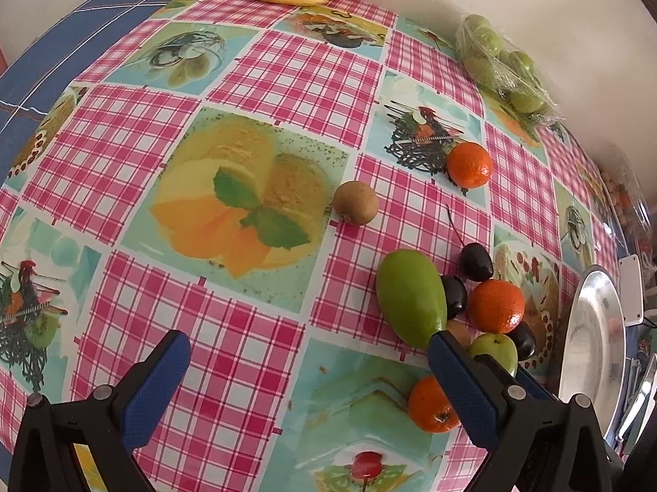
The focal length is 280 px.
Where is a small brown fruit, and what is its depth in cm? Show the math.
Location: (356, 201)
Opposite edges: (339, 186), (372, 218)
Span in pixels = √((372 - 339)² + (218 - 186)²) = 46 px
Physical span ≈ 2.6 cm
Depth = focal length · physical span / span in pixels = 280 · 2.6 / 46 = 15.8 cm
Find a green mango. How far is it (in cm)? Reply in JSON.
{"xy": [409, 288], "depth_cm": 13.3}
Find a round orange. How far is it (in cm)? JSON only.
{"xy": [469, 166], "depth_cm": 17.4}
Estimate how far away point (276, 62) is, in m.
0.20
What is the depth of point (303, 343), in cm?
14.6
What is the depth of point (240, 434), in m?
0.12
